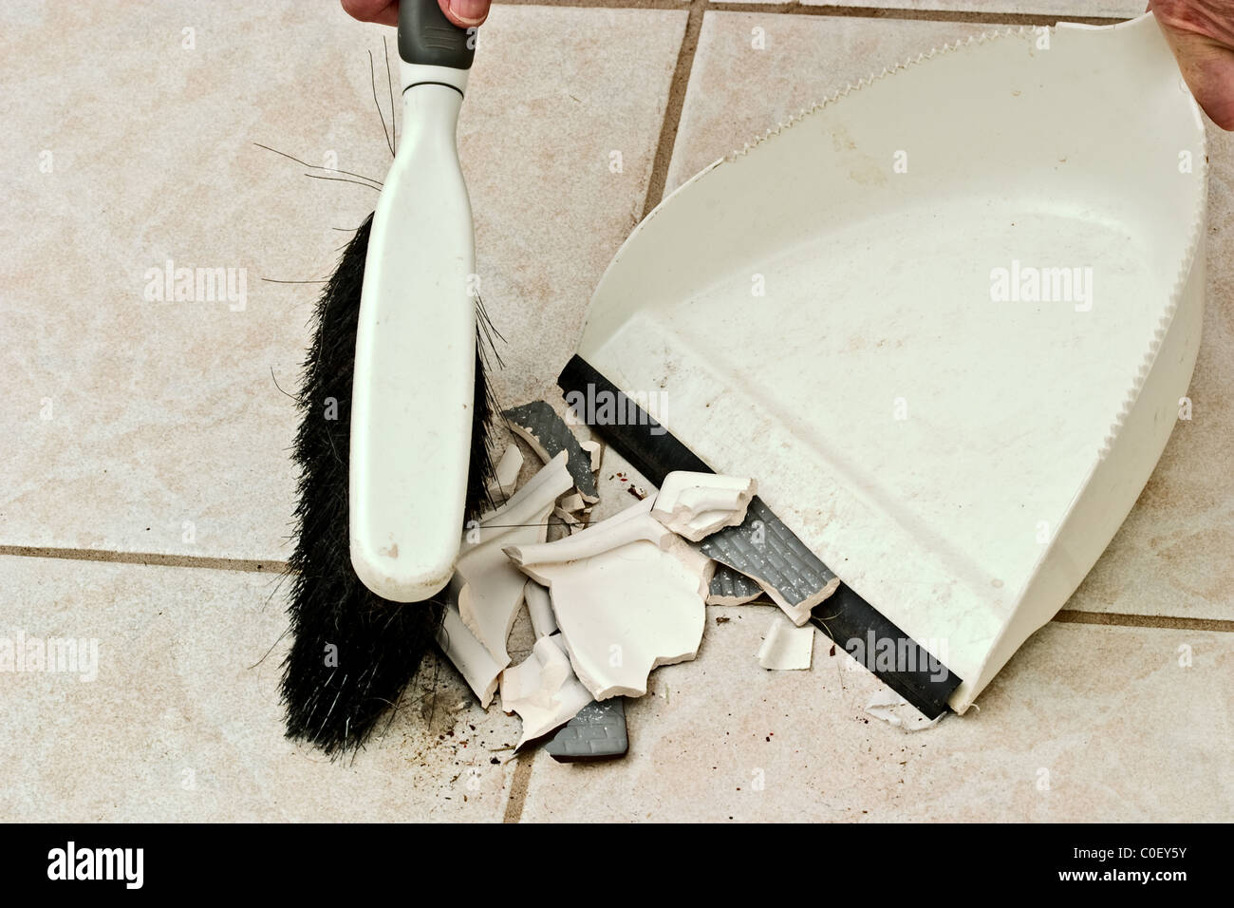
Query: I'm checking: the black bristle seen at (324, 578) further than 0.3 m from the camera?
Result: Yes.
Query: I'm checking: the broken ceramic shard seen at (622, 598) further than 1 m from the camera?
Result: No.
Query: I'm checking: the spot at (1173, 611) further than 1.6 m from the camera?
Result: No.
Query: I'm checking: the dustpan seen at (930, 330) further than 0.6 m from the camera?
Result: Yes.
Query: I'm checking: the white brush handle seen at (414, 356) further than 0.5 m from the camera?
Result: Yes.
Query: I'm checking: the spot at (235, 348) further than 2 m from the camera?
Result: No.
